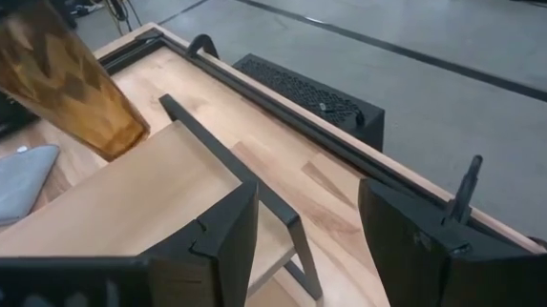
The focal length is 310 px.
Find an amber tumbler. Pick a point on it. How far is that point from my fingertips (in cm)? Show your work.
Where the fingertips would meet: at (309, 190), depth ≈ 10.9 cm
Amber tumbler: at (34, 60), depth ≈ 27.9 cm
Forward = object depth - fingertip depth = 27.9 - 10.9 = 17.0 cm
Right of the fingertips ≈ -23.3 cm
Down from the fingertips ≈ -8.9 cm
Total distance = √(forward² + right² + down²) = √(17.0² + (-23.3)² + (-8.9)²) = 30.2 cm
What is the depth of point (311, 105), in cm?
94.0
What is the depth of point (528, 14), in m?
2.019
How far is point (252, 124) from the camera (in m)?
0.530
